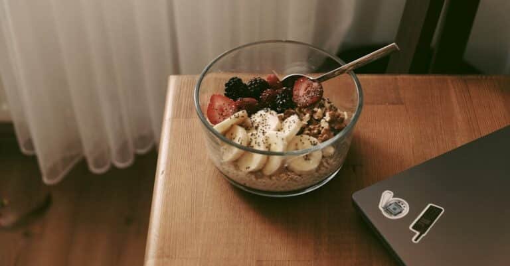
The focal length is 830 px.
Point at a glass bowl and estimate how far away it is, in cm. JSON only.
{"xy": [283, 67], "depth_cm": 88.5}
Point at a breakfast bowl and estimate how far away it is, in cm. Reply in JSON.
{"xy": [276, 117], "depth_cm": 80.2}
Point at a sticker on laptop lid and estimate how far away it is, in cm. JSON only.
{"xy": [425, 221], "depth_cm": 76.5}
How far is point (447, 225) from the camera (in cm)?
76.1
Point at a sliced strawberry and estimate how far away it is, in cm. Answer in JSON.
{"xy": [306, 92], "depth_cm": 82.3}
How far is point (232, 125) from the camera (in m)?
0.795
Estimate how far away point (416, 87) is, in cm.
90.6
